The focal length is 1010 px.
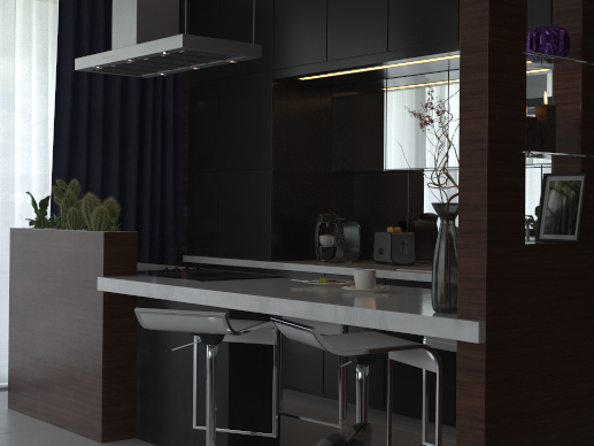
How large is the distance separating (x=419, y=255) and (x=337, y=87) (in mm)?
1195

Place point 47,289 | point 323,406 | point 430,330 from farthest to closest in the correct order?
point 323,406 > point 47,289 > point 430,330

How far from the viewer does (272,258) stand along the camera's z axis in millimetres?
6171

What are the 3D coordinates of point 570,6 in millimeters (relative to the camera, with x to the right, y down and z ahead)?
(871, -690, 3211)

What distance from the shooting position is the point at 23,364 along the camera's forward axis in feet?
17.4

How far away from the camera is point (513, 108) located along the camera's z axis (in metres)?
2.97

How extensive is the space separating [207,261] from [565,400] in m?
3.78

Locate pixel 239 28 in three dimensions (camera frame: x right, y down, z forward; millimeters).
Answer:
(-363, -1235, 6415)

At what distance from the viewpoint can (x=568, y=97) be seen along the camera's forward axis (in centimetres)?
322

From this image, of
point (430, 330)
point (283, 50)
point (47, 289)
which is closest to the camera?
point (430, 330)

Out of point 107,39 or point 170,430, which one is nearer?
point 170,430

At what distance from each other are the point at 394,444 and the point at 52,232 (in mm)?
1961

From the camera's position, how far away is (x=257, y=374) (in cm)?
428

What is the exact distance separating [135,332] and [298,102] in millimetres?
2114

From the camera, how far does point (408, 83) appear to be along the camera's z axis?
5924mm

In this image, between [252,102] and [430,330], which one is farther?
[252,102]

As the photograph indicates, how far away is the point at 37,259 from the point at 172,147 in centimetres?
186

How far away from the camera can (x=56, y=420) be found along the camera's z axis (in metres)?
5.00

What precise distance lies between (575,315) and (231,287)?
1.43 m

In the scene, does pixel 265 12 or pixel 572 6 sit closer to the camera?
pixel 572 6

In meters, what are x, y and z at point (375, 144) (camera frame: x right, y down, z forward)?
(0.47, -0.48, 6.14)

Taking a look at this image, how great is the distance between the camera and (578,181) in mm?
3176

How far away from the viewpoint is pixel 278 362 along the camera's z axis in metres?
4.27
